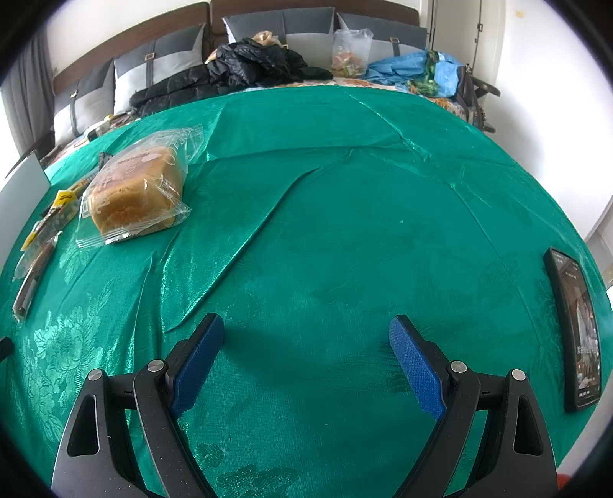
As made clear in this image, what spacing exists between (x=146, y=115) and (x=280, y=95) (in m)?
0.651

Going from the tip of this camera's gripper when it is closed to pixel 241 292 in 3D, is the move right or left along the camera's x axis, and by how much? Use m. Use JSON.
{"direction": "left", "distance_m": 0.035}

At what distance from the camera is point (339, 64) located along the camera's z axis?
84.4 cm

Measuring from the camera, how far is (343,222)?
0.157m

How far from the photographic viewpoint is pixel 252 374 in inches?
3.91

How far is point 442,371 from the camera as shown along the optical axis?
6.4 cm

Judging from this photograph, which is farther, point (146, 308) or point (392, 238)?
point (392, 238)

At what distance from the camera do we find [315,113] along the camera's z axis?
29.9 centimetres

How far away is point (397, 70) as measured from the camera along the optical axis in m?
0.863

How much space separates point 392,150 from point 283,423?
0.256 metres

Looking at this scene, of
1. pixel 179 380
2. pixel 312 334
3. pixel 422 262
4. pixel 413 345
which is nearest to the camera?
pixel 179 380

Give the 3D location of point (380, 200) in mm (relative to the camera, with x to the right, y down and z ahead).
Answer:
(59, -41, 172)

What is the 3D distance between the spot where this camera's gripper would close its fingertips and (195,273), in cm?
7.1

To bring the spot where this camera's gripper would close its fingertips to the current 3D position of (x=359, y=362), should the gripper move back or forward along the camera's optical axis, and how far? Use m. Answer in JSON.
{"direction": "back", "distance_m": 0.027}

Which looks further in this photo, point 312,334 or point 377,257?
point 377,257

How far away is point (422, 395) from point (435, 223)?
13.0 cm

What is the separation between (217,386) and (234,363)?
1.5 centimetres

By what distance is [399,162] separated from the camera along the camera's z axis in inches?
8.27

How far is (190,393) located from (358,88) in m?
0.588

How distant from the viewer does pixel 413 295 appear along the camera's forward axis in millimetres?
123

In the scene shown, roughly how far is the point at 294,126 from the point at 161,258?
22.1 centimetres

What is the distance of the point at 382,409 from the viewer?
3.43 inches

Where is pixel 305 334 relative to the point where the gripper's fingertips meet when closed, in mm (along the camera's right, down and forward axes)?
(0, 3, -17)

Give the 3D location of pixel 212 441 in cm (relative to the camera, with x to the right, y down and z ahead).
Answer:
(-4.1, 8.6, 7.7)

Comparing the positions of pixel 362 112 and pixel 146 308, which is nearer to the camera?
pixel 146 308

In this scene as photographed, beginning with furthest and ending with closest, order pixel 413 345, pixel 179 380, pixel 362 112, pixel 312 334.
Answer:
pixel 362 112
pixel 312 334
pixel 413 345
pixel 179 380

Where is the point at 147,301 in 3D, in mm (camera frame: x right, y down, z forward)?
(-96, 29, 121)
